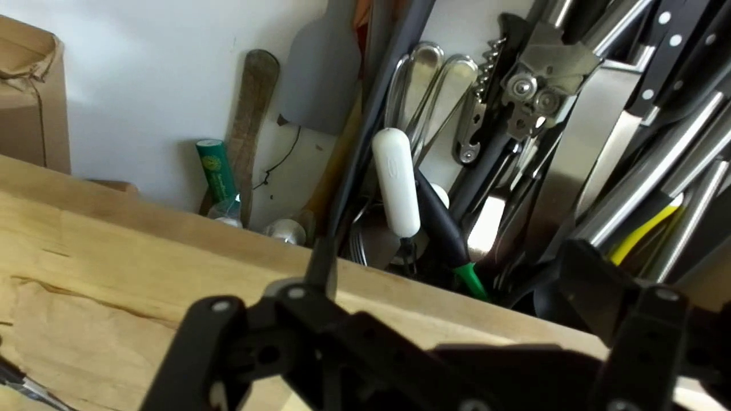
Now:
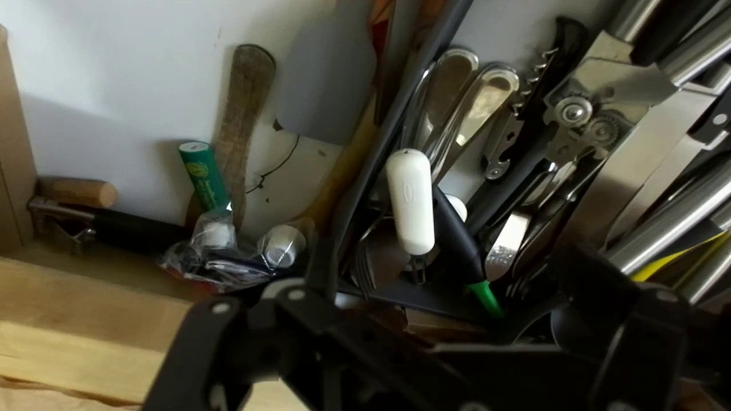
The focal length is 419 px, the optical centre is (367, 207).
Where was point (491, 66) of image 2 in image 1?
[454, 58]
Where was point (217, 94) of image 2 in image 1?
[231, 95]
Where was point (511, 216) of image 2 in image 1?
[488, 199]
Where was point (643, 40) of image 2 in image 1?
[569, 25]
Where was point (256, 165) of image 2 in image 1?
[262, 162]
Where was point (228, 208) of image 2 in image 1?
[237, 199]
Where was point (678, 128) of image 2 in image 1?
[616, 106]
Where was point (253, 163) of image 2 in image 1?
[259, 159]
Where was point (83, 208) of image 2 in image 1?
hidden
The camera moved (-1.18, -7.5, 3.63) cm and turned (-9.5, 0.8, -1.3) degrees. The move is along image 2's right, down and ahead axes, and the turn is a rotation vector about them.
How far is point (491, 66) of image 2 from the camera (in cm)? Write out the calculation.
Match in image 1: (454, 58)
Lens distortion: small
Corrected for the turn = (454, 58) rotated by (9.5, -0.8, 1.3) degrees = (459, -23)
Disparity in y = -23 - 66 = -89 px
Pixels from centre = -23 - 207 = -230 px
Depth = (focal length × move down - pixels from centre × move ahead) / disparity = (419 × (-7.5) - (-230) × 3.63) / (-89) = (-3142.5 - (-834.9)) / (-89) = -2307.6 / (-89) = 25.9 cm
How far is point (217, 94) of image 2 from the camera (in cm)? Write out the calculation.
Match in image 1: (231, 95)
Lens distortion: small
Corrected for the turn = (231, 95) rotated by (9.5, -0.8, 1.3) degrees = (219, 12)
Disparity in y = 12 - 94 = -82 px
Pixels from centre = 12 - 207 = -195 px
Depth = (focal length × move down - pixels from centre × move ahead) / disparity = (419 × (-7.5) - (-195) × 3.63) / (-82) = (-3142.5 - (-707.85)) / (-82) = -2434.65 / (-82) = 29.7 cm
